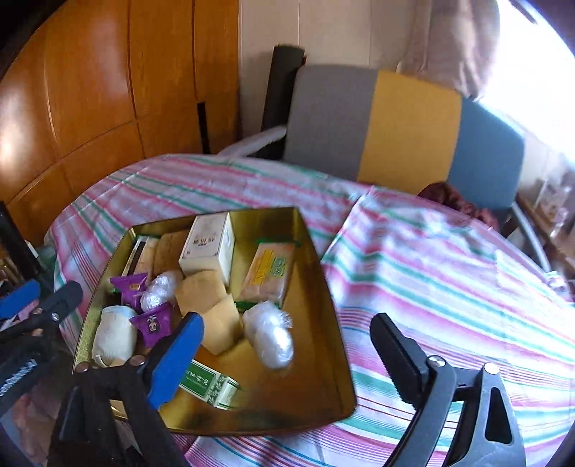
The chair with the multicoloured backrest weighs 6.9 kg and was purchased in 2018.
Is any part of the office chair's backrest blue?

Yes, part of the backrest is blue.

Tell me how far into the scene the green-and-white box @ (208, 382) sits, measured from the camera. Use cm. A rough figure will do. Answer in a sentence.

It's 15 cm away.

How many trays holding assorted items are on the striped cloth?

There is one tray.

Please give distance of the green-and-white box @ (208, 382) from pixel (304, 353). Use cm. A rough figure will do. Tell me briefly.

Just about 10 cm.

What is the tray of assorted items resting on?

A striped cloth

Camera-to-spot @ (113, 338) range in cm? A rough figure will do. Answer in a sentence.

I'd say 17 cm.

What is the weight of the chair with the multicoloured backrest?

6.9 kg

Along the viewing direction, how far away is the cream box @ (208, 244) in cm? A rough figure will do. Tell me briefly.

25 cm, roughly.

